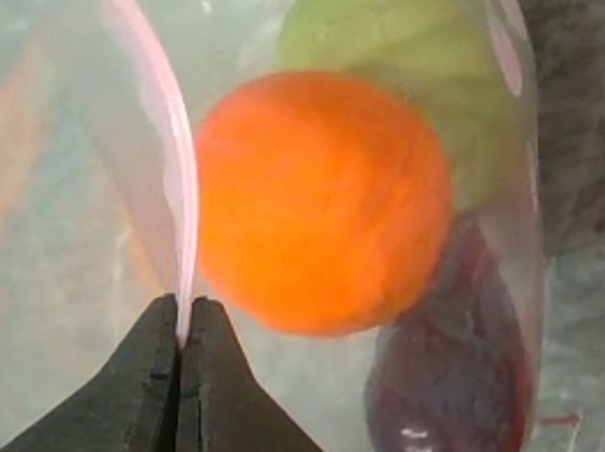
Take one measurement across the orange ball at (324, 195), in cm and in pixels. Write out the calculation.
Real span ≈ 7.0 cm
Edge pixels: (324, 72), (324, 335)
Apparent span = 335 - 72 = 263 px
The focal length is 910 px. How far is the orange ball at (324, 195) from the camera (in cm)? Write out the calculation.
Depth = focal length * real span / apparent span = 910 * 7.0 / 263 = 24.2 cm
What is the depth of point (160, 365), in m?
0.111
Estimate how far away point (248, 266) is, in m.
0.233
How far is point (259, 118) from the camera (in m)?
0.238
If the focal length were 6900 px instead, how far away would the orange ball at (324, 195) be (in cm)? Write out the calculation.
Depth = focal length * real span / apparent span = 6900 * 7.0 / 263 = 183.7 cm
